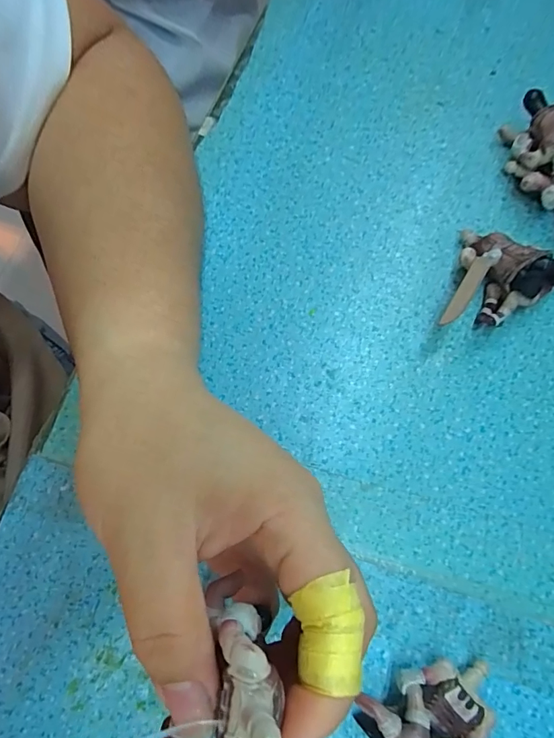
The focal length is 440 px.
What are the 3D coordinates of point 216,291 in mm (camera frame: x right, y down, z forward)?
(-36, -39, 264)

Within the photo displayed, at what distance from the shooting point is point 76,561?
19.1cm

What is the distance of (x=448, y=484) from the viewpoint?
22.4cm

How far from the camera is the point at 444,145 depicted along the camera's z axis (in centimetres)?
32.5

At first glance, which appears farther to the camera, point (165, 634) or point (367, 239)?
point (367, 239)

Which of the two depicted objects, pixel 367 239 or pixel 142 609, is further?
pixel 367 239

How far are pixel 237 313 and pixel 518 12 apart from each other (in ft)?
1.02

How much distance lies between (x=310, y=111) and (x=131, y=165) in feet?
0.55

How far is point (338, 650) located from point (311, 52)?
1.237ft

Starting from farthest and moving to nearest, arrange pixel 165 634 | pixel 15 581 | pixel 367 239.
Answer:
pixel 367 239
pixel 15 581
pixel 165 634

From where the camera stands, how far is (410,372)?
252mm

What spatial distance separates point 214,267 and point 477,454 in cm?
17.7

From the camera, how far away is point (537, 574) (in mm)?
208

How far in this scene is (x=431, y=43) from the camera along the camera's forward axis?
36.9 cm

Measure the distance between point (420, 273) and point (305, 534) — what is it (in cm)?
20.5

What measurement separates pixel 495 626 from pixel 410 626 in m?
0.04

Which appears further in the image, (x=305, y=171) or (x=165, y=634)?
(x=305, y=171)

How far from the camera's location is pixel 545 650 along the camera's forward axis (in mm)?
192

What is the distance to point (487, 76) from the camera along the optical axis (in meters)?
0.35

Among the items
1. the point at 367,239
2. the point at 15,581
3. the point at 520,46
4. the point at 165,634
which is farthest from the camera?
the point at 520,46

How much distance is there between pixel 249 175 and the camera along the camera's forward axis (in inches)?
12.02

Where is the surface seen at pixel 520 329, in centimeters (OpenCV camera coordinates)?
(13.5, -1.6, 26.9)

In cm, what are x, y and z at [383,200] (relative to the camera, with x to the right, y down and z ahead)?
(6.3, -9.5, 30.2)
